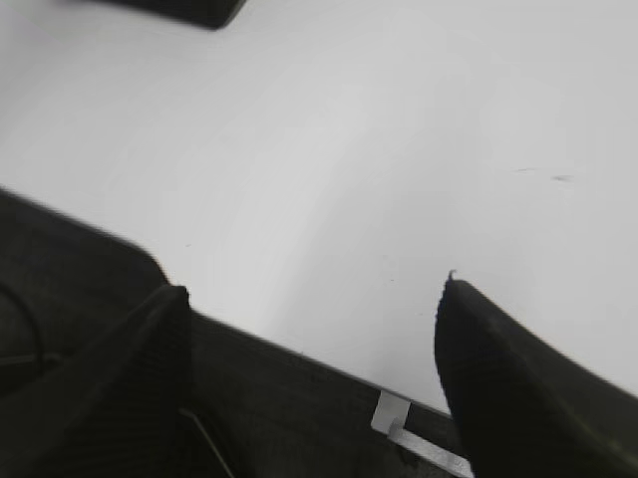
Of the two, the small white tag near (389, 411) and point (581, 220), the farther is the small white tag near (389, 411).
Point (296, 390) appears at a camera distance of ninety-five centimetres.
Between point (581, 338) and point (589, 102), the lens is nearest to point (581, 338).
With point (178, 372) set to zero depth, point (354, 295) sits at twenty centimetres.
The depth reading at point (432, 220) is thirty-three centimetres.
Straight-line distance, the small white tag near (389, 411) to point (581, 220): sixty-nine centimetres.
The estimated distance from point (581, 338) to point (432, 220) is twelve centimetres.
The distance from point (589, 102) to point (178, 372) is thirty-six centimetres.
